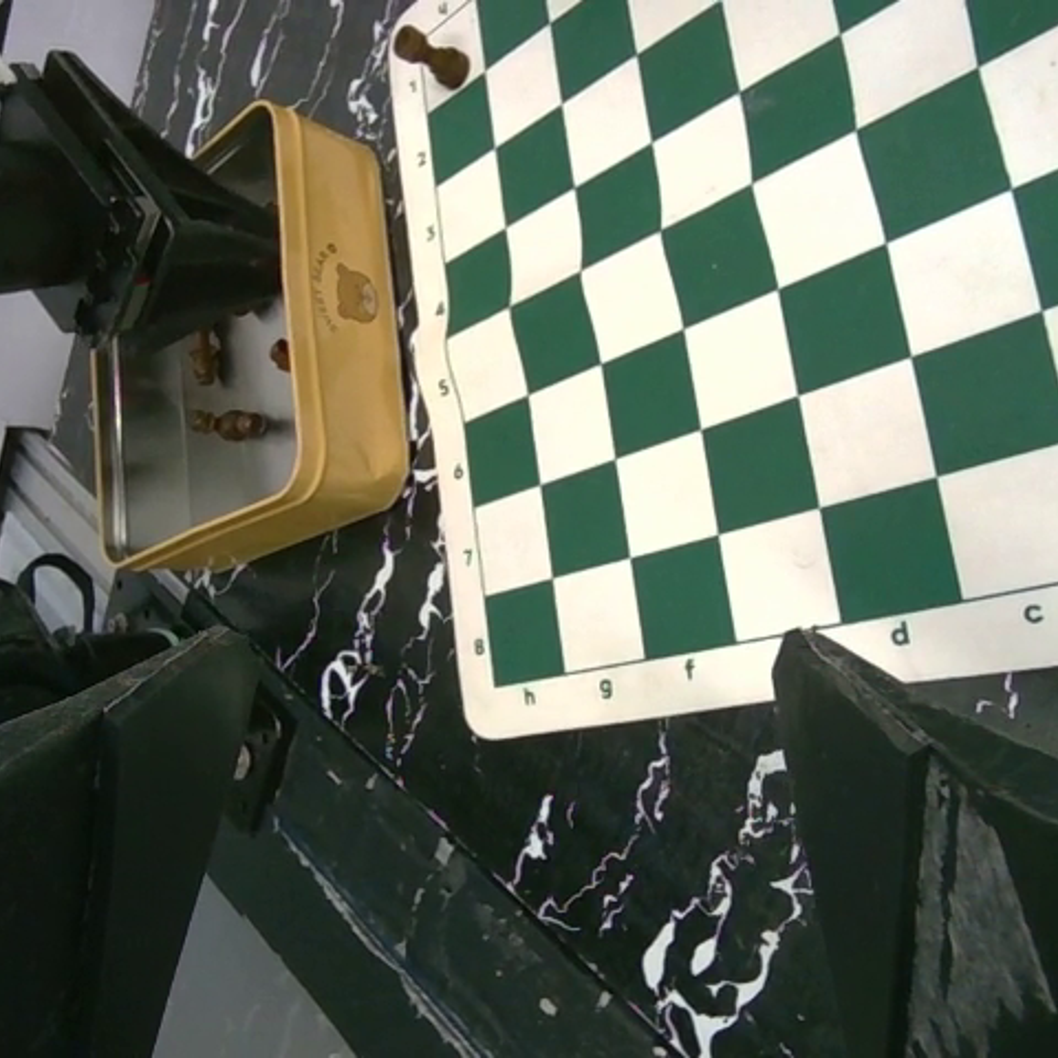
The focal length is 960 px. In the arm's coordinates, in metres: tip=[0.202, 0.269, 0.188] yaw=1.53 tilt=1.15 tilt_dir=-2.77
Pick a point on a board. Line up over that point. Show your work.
Board: at (955, 358)
Where the gripper would land: (918, 649)
Offset right in the image ≈ 0.017 m
Offset up in the image ≈ 0.083 m
Image right, in the arm's axes = (cos(yaw), sin(yaw)) = (cos(1.53), sin(1.53)) = (0.041, 0.999)
Image up, in the arm's axes = (-sin(yaw), cos(yaw)) = (-0.999, 0.041)
Move = offset right × image right + offset up × image up = 0.017 × (0.041, 0.999) + 0.083 × (-0.999, 0.041) = (-0.082, 0.020) m
Goal = tip + move = (0.202, 0.269) + (-0.082, 0.020) = (0.120, 0.289) m
Distance to move = √((-0.082)² + 0.020²) = 0.084 m
Lined up already (within 0.02 m)? 0.084 ≥ 0.02, so no
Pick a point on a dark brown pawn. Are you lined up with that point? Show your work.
Dark brown pawn: at (415, 49)
Where the gripper would land: (918, 649)
Offset right in the image ≈ -0.183 m
Offset up in the image ≈ 0.253 m
Image right, in the arm's axes = (cos(yaw), sin(yaw)) = (cos(1.53), sin(1.53)) = (0.041, 0.999)
Image up, in the arm's axes = (-sin(yaw), cos(yaw)) = (-0.999, 0.041)
Move = offset right × image right + offset up × image up = -0.183 × (0.041, 0.999) + 0.253 × (-0.999, 0.041) = (-0.260, -0.172) m
Goal = tip + move = (0.202, 0.269) + (-0.260, -0.172) = (-0.058, 0.097) m
Distance to move = √((-0.260)² + (-0.172)²) = 0.312 m
Lined up (within 0.02 m)? 0.312 ≥ 0.02, so no
